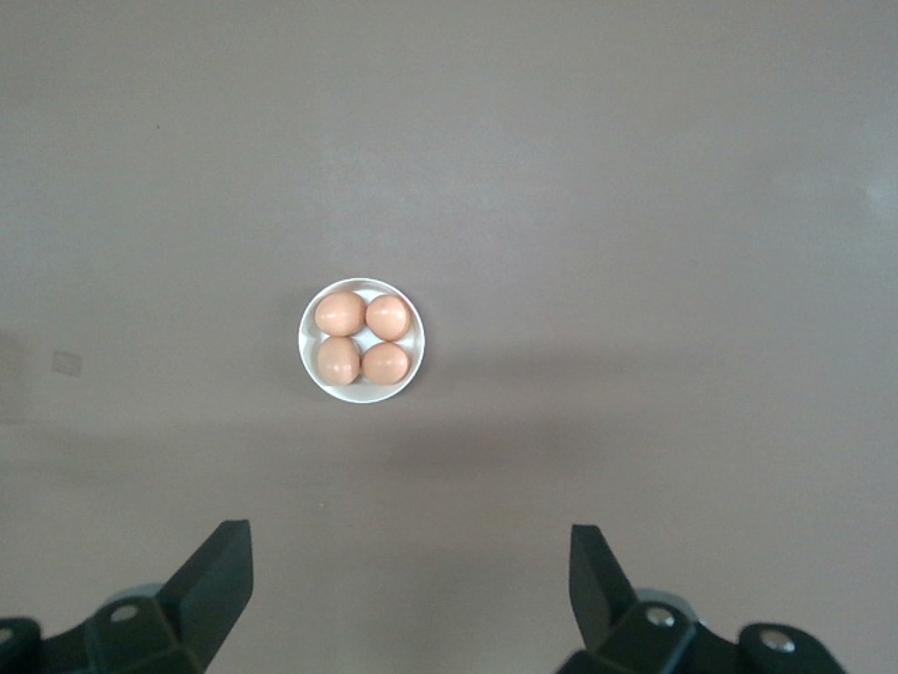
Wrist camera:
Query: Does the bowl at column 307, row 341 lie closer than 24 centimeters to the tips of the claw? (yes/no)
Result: no
